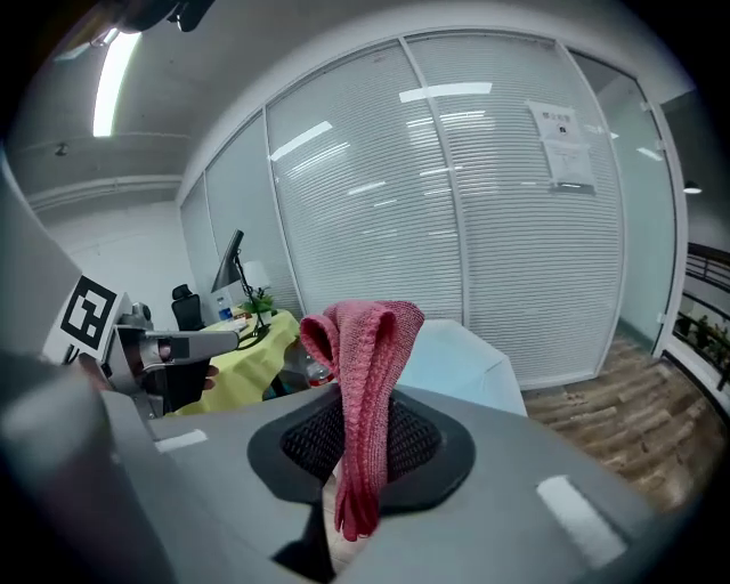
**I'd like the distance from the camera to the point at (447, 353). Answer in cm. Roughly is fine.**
66 cm

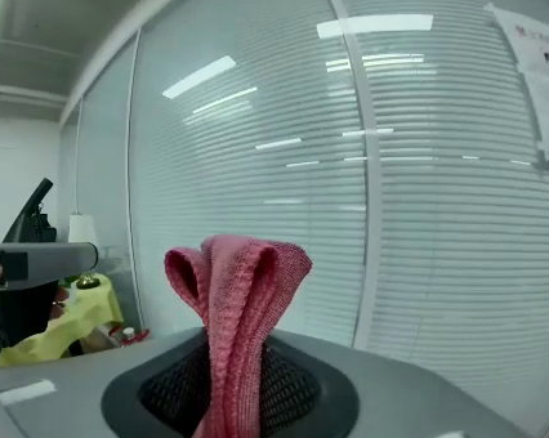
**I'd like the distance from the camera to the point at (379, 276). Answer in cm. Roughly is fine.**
53 cm

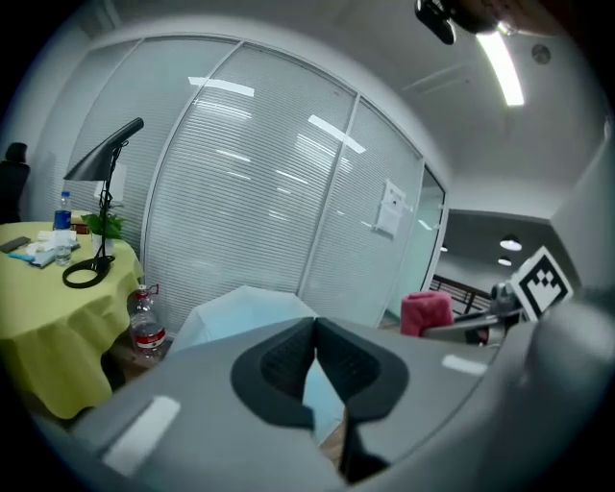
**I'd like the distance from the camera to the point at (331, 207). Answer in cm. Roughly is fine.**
107 cm

